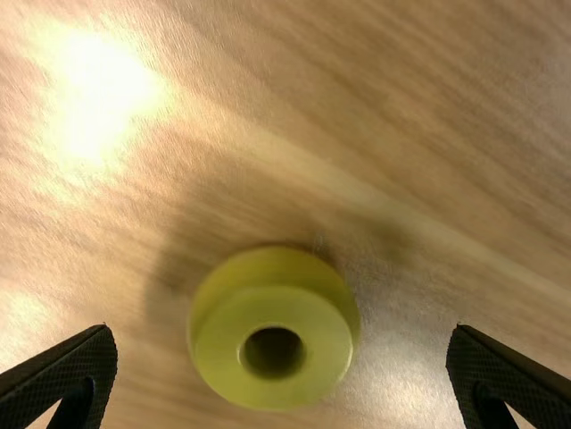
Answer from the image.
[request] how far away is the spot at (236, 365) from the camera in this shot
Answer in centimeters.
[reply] 9.3 cm
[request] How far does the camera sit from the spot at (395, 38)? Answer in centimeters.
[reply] 8.6 cm
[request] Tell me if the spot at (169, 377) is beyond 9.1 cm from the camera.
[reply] yes
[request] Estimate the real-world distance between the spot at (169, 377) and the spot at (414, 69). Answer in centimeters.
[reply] 12.3 cm
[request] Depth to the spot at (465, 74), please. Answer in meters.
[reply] 0.090 m
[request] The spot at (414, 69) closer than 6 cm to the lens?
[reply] no
